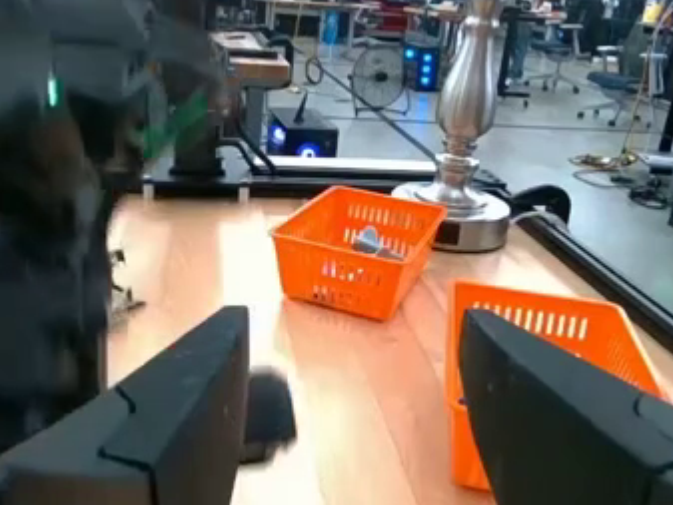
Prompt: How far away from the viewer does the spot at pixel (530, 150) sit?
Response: 391 cm

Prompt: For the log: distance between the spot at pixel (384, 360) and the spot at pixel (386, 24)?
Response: 397 cm

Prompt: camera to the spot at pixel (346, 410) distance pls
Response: 40 cm

